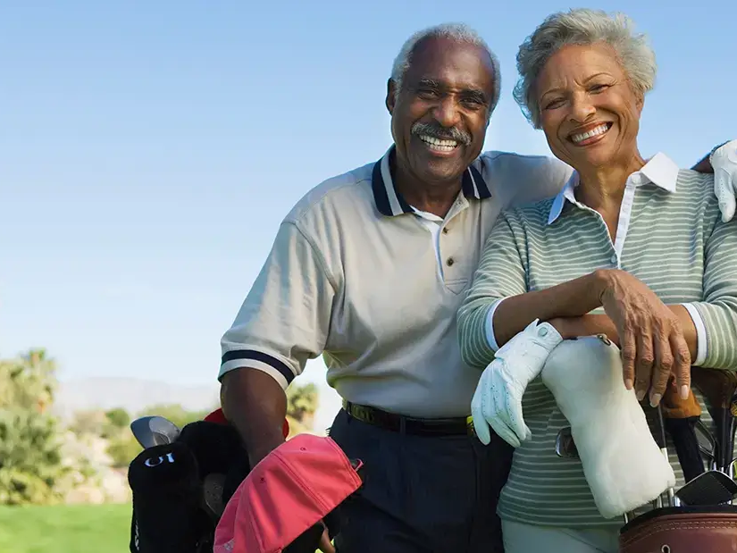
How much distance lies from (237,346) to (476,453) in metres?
0.76

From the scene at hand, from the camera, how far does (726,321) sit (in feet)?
7.23

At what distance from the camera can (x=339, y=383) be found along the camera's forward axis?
325cm

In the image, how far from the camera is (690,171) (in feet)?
8.49

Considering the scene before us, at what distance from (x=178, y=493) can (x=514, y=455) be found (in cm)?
87

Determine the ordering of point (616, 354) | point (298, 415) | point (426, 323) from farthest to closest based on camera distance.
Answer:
1. point (298, 415)
2. point (426, 323)
3. point (616, 354)

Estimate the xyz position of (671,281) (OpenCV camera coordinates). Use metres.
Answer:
(0.69, 0.01, 2.39)

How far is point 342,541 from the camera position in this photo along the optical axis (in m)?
3.01

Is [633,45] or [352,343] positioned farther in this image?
[352,343]

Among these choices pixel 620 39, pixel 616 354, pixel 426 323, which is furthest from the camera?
pixel 426 323

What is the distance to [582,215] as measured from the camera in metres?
2.57

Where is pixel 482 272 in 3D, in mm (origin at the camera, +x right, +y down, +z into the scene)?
(284, -11, 2588)

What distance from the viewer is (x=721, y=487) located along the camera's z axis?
7.01 ft

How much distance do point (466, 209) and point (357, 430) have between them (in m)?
0.74

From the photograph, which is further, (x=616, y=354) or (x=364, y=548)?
(x=364, y=548)

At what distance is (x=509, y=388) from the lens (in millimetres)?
2109

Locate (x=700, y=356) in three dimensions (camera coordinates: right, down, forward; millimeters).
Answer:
(699, 167, 2197)

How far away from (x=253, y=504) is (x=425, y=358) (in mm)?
851

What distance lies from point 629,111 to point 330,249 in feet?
3.16

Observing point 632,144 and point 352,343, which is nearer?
point 632,144

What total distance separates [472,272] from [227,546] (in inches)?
42.2

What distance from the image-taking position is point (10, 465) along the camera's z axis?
2217 cm

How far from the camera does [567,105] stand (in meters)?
2.48
